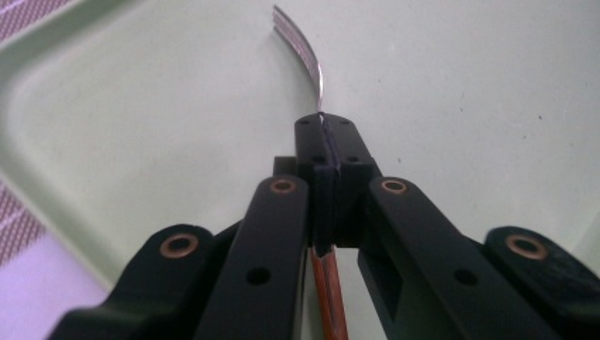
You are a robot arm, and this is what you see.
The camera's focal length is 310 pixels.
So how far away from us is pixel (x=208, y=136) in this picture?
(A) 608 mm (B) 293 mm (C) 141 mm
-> C
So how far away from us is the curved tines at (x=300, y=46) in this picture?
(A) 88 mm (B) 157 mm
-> B
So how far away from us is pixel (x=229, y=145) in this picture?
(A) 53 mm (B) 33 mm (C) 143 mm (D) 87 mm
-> C
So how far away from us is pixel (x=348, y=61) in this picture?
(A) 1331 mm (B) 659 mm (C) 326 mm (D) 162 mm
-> D
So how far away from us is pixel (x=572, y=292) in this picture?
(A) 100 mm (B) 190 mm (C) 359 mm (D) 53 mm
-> D
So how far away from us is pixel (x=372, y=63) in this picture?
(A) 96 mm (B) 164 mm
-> B
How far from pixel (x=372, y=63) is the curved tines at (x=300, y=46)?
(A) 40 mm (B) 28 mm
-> A
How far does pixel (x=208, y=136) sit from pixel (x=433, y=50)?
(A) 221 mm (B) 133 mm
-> B
